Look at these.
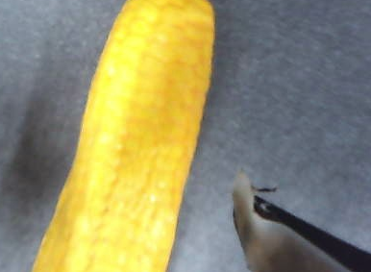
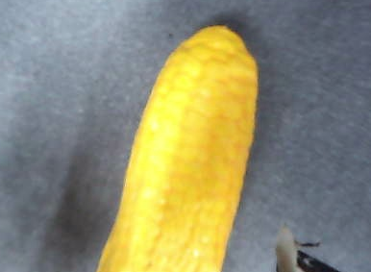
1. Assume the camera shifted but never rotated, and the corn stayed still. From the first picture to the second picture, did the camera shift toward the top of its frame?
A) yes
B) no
A
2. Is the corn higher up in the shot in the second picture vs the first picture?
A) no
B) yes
A
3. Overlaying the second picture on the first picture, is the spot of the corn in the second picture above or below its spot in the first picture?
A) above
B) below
B
